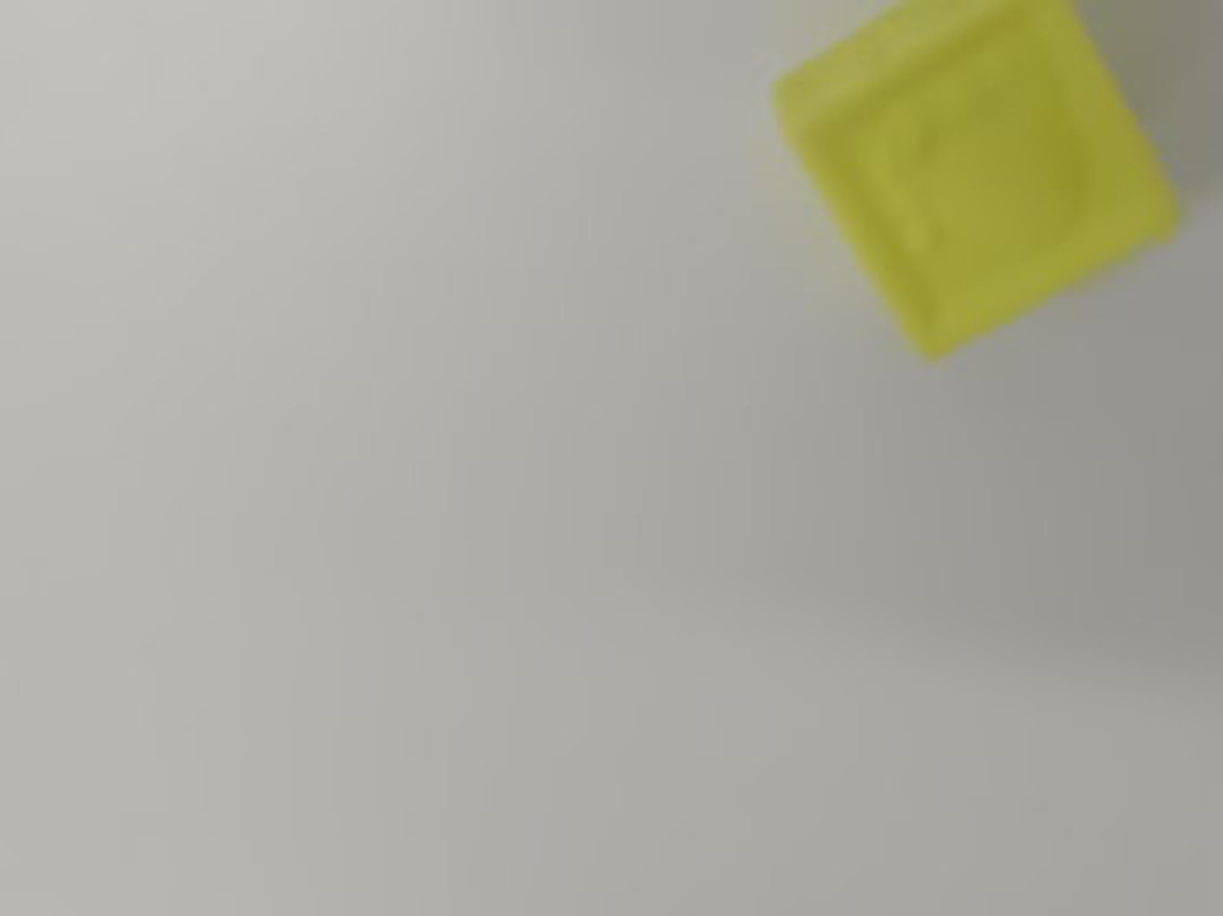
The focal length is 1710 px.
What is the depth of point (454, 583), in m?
0.399
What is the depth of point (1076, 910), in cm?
41.9
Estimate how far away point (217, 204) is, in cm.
37.4
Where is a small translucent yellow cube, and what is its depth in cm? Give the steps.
Position in the image: (981, 160)
Edge pixels: (897, 9), (1051, 291)
Apparent span = sqrt((1051 - 897)^2 + (291 - 9)^2) = 321 px
Real span: about 6.4 cm
Distance = focal length * real span / apparent span = 1710 * 6.4 / 321 = 34.1 cm
